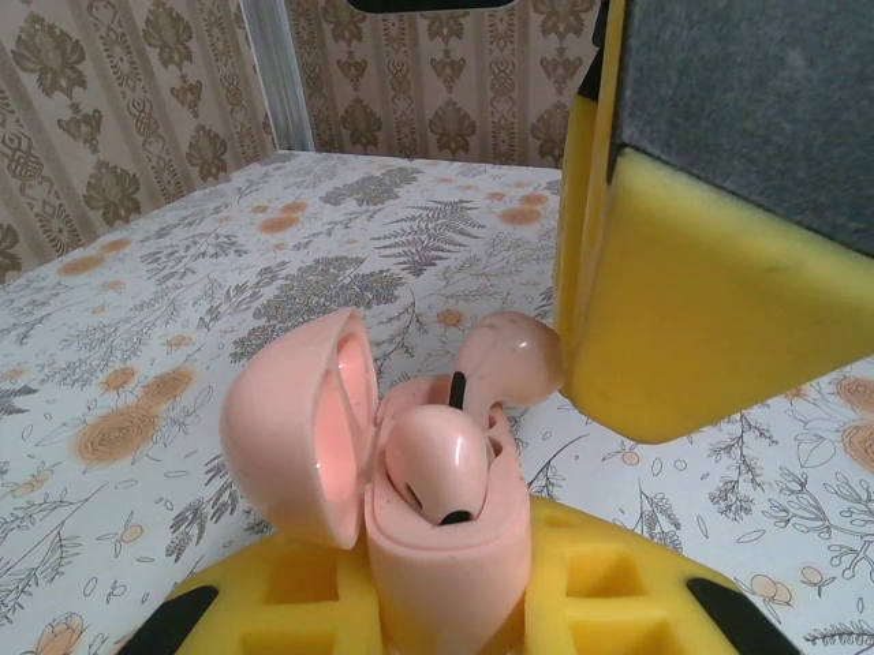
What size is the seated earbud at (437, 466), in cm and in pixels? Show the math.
Real span ≈ 1.4 cm
Edge pixels: (437, 405), (437, 524)
Apparent span = 524 − 405 = 119 px
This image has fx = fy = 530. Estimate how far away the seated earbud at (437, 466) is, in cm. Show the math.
Distance from the camera = focal length × real span / apparent span = 530 × 1.4 / 119 = 6.2 cm
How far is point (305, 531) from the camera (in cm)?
6.4
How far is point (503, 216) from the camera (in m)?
0.505
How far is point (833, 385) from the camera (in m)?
0.287
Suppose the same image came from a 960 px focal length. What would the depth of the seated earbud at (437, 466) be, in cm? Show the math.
Distance from the camera = focal length × real span / apparent span = 960 × 1.4 / 119 = 11.3 cm
